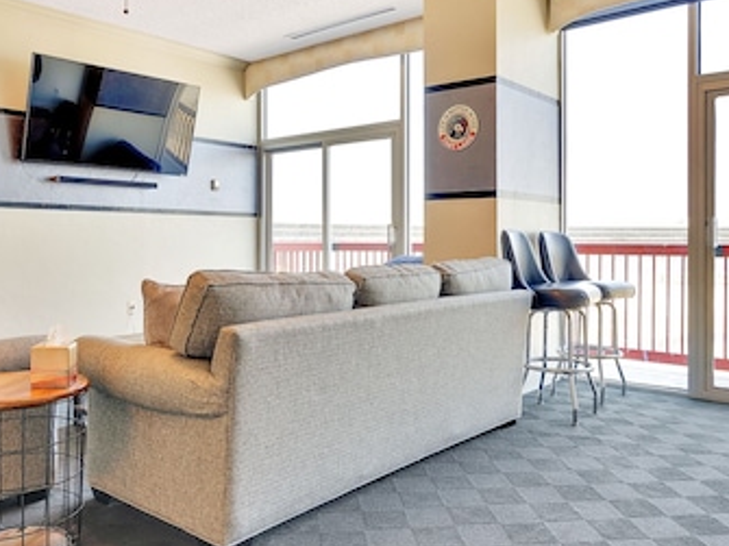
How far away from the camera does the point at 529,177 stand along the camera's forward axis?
13.7ft

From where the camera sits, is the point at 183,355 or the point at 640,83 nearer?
the point at 183,355

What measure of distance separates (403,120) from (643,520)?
381cm

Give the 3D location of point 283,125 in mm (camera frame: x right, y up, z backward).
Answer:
(-851, 1578, -6352)

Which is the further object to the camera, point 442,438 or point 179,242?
point 179,242

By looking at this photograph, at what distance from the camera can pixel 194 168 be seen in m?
5.95

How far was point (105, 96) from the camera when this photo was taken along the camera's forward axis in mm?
4953

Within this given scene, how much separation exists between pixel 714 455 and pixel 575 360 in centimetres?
87

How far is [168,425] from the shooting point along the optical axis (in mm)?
2044

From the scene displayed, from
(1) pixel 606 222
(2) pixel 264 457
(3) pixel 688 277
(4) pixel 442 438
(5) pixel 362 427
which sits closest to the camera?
(2) pixel 264 457

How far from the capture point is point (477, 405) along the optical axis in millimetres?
3019

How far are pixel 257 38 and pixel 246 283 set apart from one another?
13.8 ft

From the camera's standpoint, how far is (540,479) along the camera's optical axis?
8.53 ft

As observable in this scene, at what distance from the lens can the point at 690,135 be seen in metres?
3.93

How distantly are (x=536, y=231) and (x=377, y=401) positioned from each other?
7.31ft

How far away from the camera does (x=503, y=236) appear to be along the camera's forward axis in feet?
11.9

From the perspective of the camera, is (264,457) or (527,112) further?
(527,112)

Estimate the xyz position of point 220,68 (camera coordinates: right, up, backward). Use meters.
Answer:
(-1.48, 2.13, -6.19)

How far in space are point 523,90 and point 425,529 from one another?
3.05 metres

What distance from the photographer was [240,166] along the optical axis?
6379 millimetres

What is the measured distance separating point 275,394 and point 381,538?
0.63 metres

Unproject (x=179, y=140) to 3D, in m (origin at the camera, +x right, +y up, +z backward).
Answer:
(-1.73, 1.25, -5.60)

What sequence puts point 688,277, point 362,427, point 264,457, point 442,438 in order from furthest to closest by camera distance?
point 688,277, point 442,438, point 362,427, point 264,457
